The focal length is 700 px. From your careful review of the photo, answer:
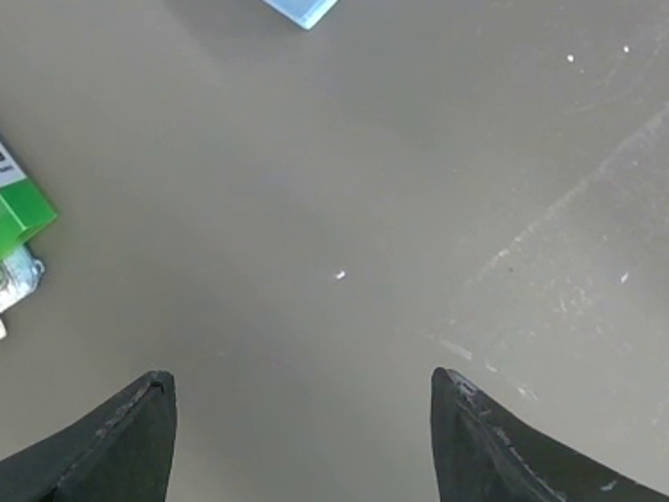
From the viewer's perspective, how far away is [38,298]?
0.336 m

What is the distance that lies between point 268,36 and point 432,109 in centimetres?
7.8

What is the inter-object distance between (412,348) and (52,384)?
0.595ft

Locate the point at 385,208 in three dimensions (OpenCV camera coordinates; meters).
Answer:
(0.022, -0.018, 0.309)

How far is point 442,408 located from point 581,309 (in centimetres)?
18.7

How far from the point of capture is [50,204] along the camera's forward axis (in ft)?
1.085

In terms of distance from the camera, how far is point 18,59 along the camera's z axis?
327 millimetres

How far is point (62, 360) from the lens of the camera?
33.7cm

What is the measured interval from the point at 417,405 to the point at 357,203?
0.096 meters

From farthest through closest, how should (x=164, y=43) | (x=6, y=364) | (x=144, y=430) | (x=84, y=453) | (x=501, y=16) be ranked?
(x=6, y=364)
(x=164, y=43)
(x=501, y=16)
(x=144, y=430)
(x=84, y=453)

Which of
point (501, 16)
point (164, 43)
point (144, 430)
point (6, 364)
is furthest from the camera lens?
point (6, 364)

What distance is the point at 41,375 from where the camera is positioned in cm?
34.0

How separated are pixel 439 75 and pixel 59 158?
0.592ft

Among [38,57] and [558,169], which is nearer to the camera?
[558,169]

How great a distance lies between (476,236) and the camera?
0.305 m

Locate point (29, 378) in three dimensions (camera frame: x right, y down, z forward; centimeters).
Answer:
(-15.6, 6.5, 34.1)

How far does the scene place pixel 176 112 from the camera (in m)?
0.319

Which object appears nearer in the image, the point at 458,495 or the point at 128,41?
the point at 458,495

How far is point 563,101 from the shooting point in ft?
0.970

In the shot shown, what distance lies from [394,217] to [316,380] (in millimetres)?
83

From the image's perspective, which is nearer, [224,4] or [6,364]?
[224,4]

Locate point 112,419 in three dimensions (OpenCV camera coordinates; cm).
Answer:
(-3.7, 2.8, 11.1)

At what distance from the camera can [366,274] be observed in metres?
0.313
